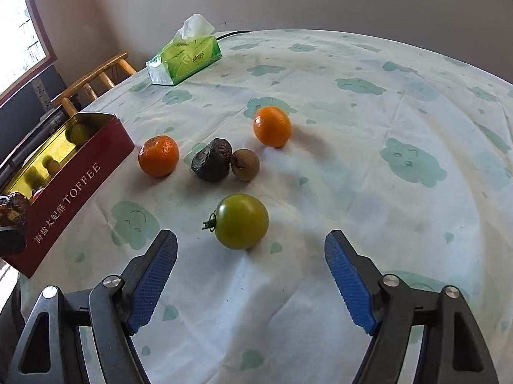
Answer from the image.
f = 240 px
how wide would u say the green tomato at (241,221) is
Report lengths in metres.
0.034

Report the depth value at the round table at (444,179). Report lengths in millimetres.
147

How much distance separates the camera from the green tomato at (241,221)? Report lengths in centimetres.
13.7

